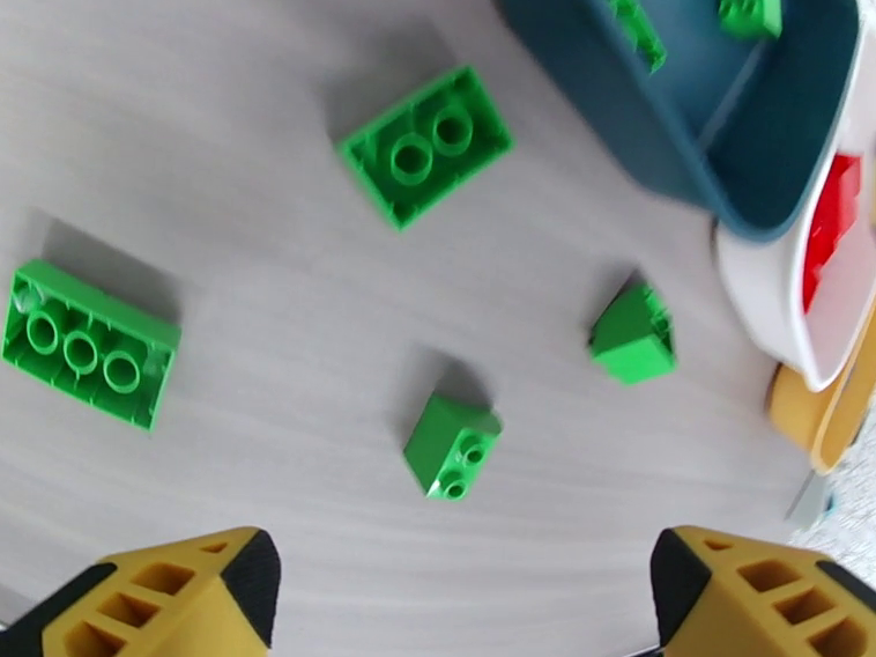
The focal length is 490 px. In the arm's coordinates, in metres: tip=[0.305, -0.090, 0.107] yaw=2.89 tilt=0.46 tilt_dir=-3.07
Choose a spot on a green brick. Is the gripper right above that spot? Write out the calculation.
Green brick: pixel (93, 346)
Spot straight below the gripper: (336, 382)
Gap right in the image ≈ -0.082 m
Gap up in the image ≈ 0.033 m
Image right, in the arm's axes = (cos(yaw), sin(yaw)) = (cos(2.89), sin(2.89)) = (-0.969, 0.249)
Image up, in the arm's axes = (-sin(yaw), cos(yaw)) = (-0.249, -0.969)
Move = gap right × image right + gap up × image up = -0.082 × (-0.969, 0.249) + 0.033 × (-0.249, -0.969) = (0.071, -0.052) m
Target = tip + move = (0.305, -0.090) + (0.071, -0.052) = (0.376, -0.142) m
Length of the move = √(0.071² + (-0.052)²) = 0.088 m
Lined up (within 0.02 m)? 0.088 ≥ 0.02, so no
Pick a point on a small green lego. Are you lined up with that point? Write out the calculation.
Small green lego: pixel (631, 336)
Spot straight below the gripper: (336, 382)
Gap right in the image ≈ 0.122 m
Gap up in the image ≈ 0.009 m
Image right, in the arm's axes = (cos(yaw), sin(yaw)) = (cos(2.89), sin(2.89)) = (-0.969, 0.249)
Image up, in the arm's axes = (-sin(yaw), cos(yaw)) = (-0.249, -0.969)
Move = gap right × image right + gap up × image up = 0.122 × (-0.969, 0.249) + 0.009 × (-0.249, -0.969) = (-0.120, 0.022) m
Target = tip + move = (0.305, -0.090) + (-0.120, 0.022) = (0.185, -0.068) m
Length of the move = √((-0.120)² + 0.022²) = 0.122 m
Lined up (within 0.02 m)? 0.122 ≥ 0.02, so no
